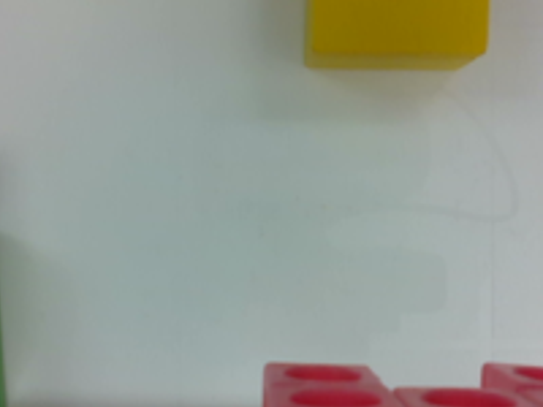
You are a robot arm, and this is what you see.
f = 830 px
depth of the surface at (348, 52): 9.5 inches.
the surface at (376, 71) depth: 10.5 inches.
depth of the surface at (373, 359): 10.5 inches.
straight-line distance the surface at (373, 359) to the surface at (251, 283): 1.8 inches.
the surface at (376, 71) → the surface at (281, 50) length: 1.2 inches.
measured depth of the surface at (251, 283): 10.5 inches.
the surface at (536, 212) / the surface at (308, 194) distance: 2.9 inches.
